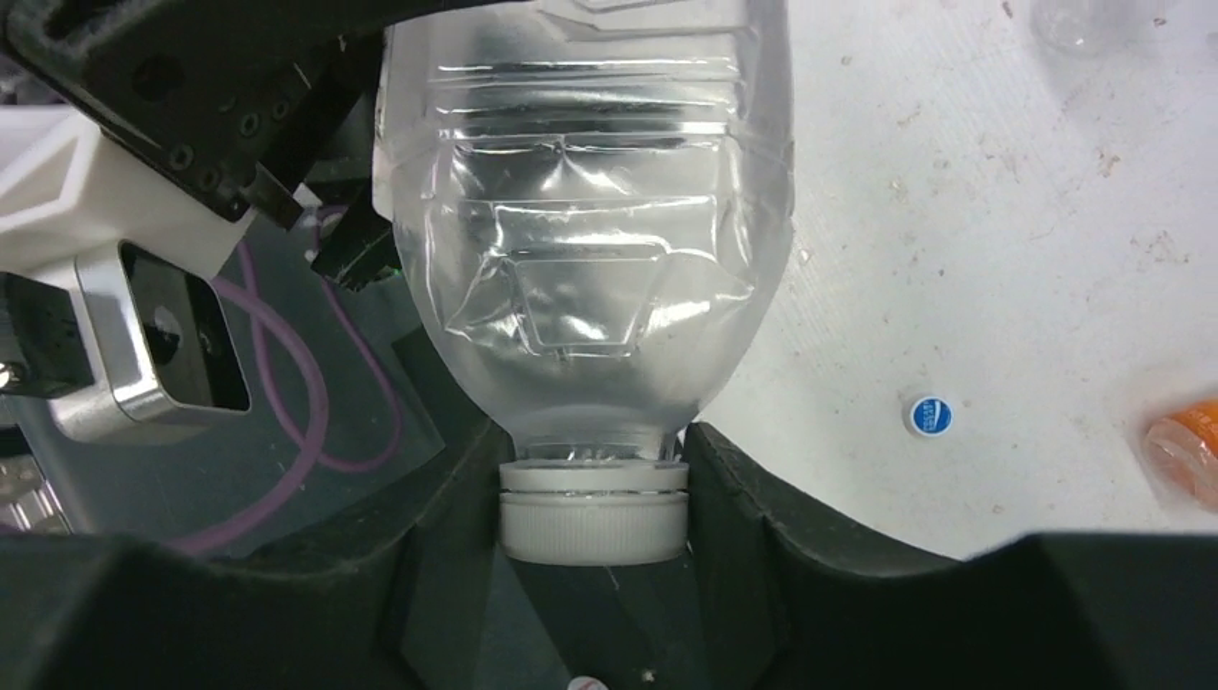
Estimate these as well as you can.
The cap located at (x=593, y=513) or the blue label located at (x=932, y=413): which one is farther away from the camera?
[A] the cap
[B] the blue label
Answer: B
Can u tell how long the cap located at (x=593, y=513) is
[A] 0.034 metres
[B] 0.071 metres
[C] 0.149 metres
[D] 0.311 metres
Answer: A
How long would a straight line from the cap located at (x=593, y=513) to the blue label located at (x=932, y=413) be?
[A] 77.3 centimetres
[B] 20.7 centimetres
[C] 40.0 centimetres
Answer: C
